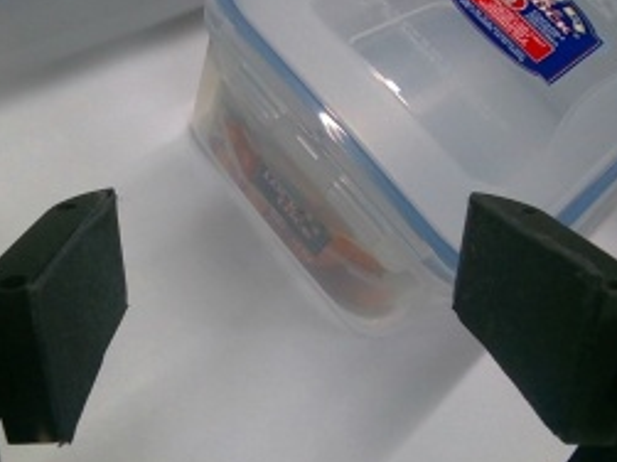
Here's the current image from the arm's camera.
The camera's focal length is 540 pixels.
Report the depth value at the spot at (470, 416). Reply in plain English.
The camera is separated from the spot at (470, 416) by 19.4 cm.
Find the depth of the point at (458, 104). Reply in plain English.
From the look of it, the point at (458, 104) is 16.1 cm from the camera.
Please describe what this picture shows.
A translucent plastic container with a blue-edged lid and orange contents rests on a white surface, with dark gripper fingers visible at either side.
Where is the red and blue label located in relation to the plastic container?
On top of the container's lid.
